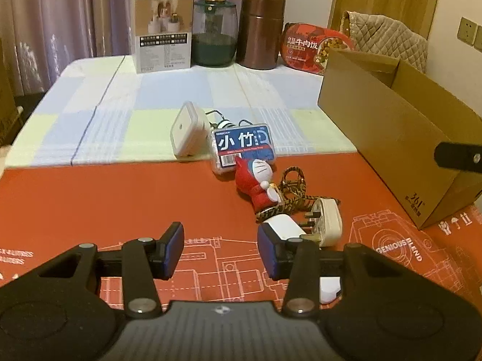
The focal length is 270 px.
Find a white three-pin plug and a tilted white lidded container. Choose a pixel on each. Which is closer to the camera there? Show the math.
White three-pin plug: pixel (328, 221), depth ≈ 25.5 cm
Tilted white lidded container: pixel (187, 129), depth ≈ 34.6 cm
Compare the depths: 25.5 < 34.6
Closer to the camera: white three-pin plug
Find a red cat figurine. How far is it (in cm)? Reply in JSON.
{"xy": [258, 185], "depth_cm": 30.0}
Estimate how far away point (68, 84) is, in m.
0.53
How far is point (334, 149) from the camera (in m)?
0.42
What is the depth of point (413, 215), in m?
0.31
